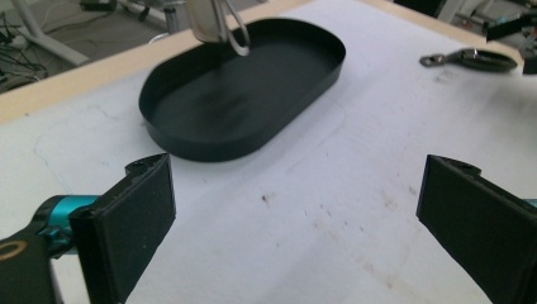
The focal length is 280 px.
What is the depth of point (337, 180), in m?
0.27
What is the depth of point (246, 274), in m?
0.21
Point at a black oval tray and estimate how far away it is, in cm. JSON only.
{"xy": [209, 147], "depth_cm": 25.3}
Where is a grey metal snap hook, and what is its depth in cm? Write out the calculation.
Position in the image: (465, 58)
Edges: (429, 55), (517, 63)
Span in the image = sqrt((517 - 429)**2 + (63 - 55)**2) = 88 px
True span ~ 13.2 cm
Depth = focal length * true span / span in the image = 280 * 13.2 / 88 = 42.0 cm
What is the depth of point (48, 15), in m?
1.68
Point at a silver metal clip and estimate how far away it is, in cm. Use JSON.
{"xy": [218, 24], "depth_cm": 29.3}
